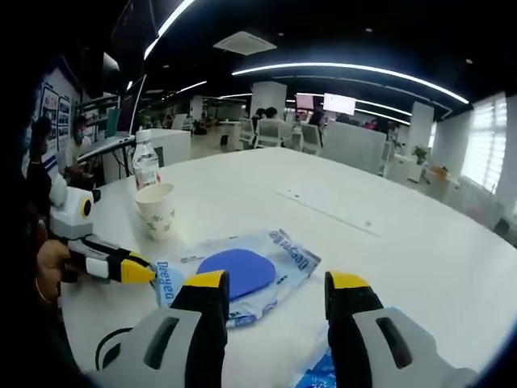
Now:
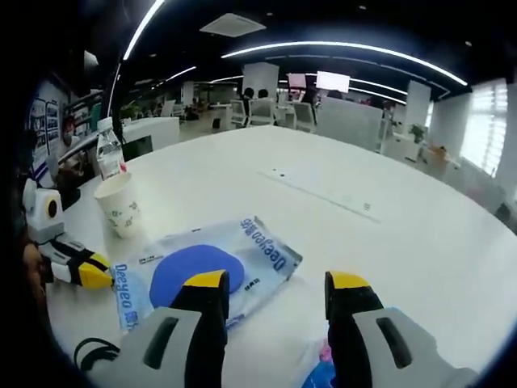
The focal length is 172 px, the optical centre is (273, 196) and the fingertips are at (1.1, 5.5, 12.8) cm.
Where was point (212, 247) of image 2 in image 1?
[247, 251]
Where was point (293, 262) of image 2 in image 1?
[314, 263]
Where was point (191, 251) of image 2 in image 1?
[230, 254]
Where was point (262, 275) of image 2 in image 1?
[289, 272]
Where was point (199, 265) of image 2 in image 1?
[238, 265]
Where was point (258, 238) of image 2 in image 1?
[285, 245]
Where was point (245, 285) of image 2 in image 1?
[277, 280]
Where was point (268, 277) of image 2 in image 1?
[294, 274]
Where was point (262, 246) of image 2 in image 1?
[289, 251]
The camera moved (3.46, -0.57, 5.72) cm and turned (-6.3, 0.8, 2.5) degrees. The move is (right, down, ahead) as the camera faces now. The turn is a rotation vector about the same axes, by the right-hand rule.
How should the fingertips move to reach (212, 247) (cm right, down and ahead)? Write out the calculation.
In image 1: (247, 251)
Lens distortion: too large to triangulate
Depth ≈ 18.3 cm
Right of the camera ≈ -7.1 cm
Down from the camera ≈ 5.9 cm
From the fingertips = (right, down, depth) − fingertips = (-7.1, 5.9, 18.3) − (1.1, 5.5, 12.8) = (-8.2, 0.4, 5.5) cm
If I closed now, would that point be between the fingertips? no
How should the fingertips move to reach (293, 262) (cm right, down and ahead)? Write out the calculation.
In image 1: (314, 263)
Lens distortion: too large to triangulate
Depth ≈ 16.7 cm
Right of the camera ≈ 2.1 cm
Down from the camera ≈ 6.8 cm
From the fingertips = (right, down, depth) − fingertips = (2.1, 6.8, 16.7) − (1.1, 5.5, 12.8) = (1.0, 1.3, 3.9) cm
If I closed now, would that point be between the fingertips? no
